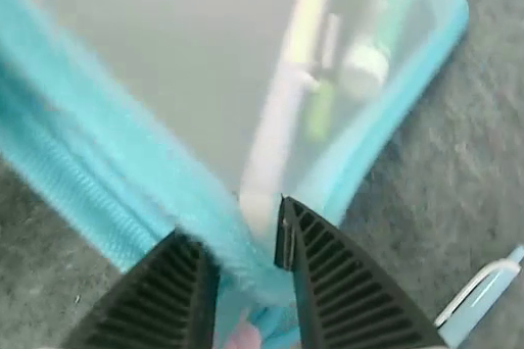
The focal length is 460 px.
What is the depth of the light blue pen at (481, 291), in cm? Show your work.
Physical size ≈ 1.6 cm
Edge pixels: (469, 281), (494, 302)
Apparent size = √((494 − 469)² + (302 − 281)²) = 33 px
Distance from the camera = focal length × physical size / apparent size = 460 × 1.6 / 33 = 22.3 cm
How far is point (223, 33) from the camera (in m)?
0.200
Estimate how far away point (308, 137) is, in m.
0.202
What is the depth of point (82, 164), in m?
0.123
